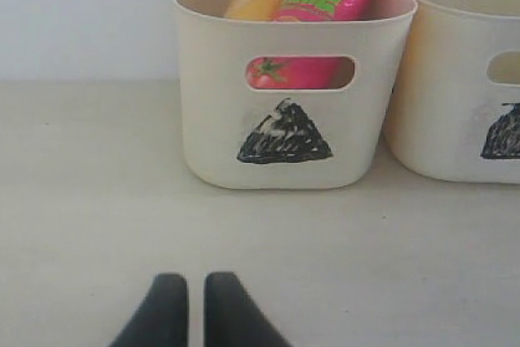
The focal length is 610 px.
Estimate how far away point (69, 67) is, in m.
0.673
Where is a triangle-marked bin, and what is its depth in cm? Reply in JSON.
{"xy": [251, 137], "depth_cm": 45.9}
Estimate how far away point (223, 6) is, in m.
0.646
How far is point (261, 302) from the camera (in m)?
0.390
